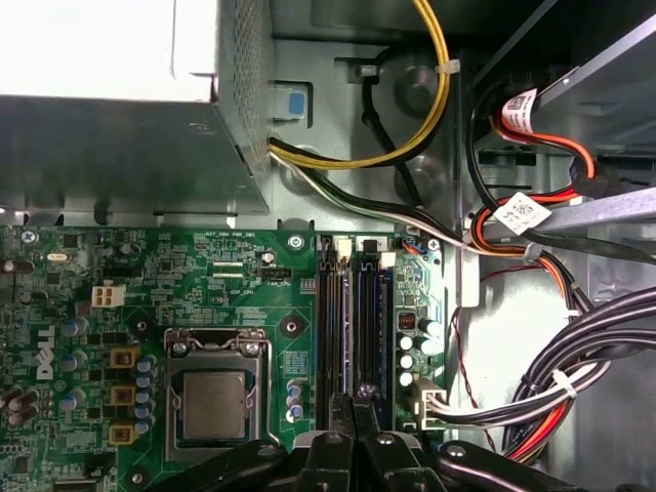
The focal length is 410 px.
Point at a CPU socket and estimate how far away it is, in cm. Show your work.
Position in the image: (216, 394)
Edges: (167, 396), (265, 396)
Span in pixels = 265 − 167 = 98 px
Physical span ≈ 4.8 cm
Distance = focal length × physical span ÷ span in pixels = 410 × 4.8 ÷ 98 = 20.1 cm
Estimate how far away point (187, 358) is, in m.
0.202
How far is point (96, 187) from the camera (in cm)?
14.8
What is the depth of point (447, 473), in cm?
9.3
